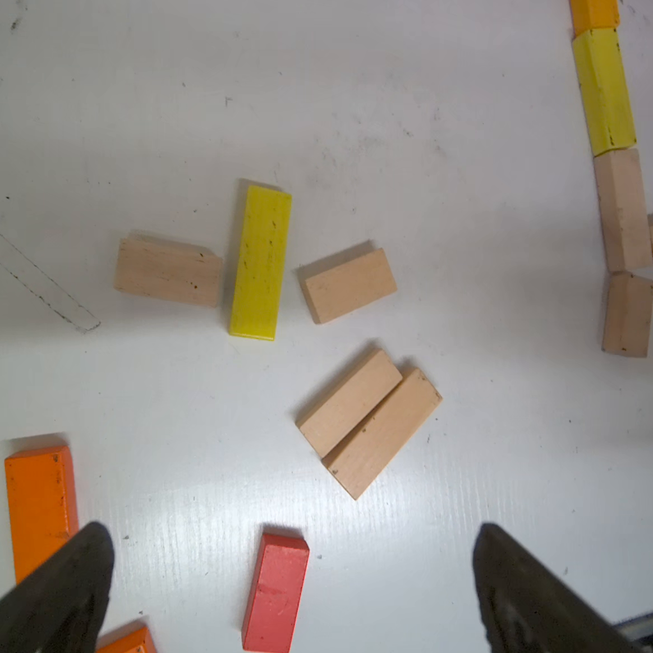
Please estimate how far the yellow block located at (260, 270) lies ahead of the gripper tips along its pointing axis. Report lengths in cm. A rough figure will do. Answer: 16 cm.
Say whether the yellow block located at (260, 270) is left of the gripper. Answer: Yes.
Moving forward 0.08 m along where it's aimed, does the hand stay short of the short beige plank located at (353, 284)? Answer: Yes.
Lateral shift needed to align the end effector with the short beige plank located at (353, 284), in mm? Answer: Right: 40 mm.
